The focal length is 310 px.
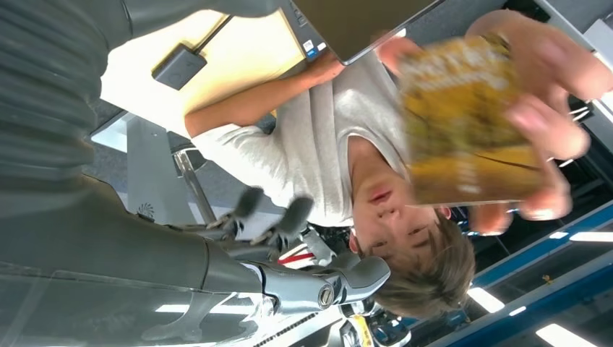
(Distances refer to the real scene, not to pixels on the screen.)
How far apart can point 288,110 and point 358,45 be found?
1.212 feet

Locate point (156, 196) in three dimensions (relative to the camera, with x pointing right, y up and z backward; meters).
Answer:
(-0.649, -0.082, -1.353)

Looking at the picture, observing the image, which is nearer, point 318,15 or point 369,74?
point 318,15

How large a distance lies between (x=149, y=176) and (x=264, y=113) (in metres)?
1.059

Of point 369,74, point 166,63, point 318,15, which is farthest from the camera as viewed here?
point 369,74

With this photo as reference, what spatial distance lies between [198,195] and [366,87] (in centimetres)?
158.4

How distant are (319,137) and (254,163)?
0.127 meters

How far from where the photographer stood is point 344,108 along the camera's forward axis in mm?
602

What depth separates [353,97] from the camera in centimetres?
60.4

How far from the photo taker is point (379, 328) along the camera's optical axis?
1805 mm

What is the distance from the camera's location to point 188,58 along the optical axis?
0.445 metres

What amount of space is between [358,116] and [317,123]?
0.081 metres

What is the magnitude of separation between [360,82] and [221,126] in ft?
0.939

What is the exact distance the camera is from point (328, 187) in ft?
1.815

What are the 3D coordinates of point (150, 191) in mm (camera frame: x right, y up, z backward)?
(-680, -63, -1363)

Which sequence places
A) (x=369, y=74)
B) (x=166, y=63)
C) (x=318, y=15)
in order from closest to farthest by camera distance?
1. (x=318, y=15)
2. (x=166, y=63)
3. (x=369, y=74)

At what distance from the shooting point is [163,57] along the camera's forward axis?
436mm

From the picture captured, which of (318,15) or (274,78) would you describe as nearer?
(318,15)

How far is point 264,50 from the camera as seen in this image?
20.46 inches

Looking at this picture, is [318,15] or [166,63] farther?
[166,63]

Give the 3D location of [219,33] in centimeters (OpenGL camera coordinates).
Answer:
(-12.4, 20.8, -44.7)

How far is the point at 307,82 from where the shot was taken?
59.8 centimetres

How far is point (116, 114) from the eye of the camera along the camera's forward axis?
151.0 cm
